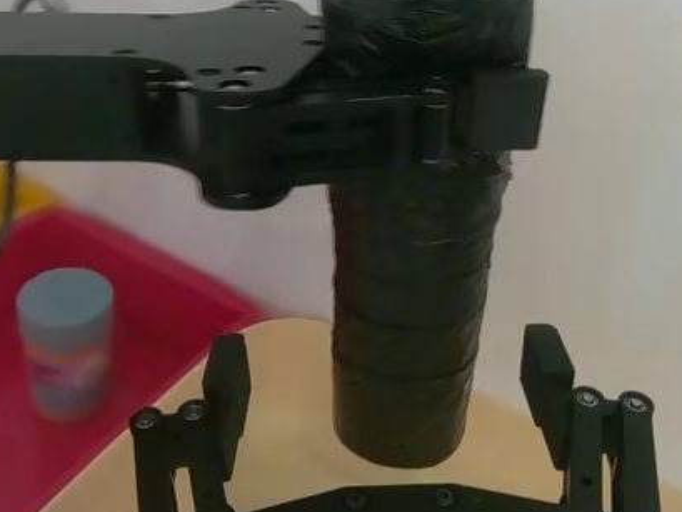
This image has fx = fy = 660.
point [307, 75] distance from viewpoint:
136 millimetres
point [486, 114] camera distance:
137 millimetres
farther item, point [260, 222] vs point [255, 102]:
point [260, 222]
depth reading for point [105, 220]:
462 millimetres
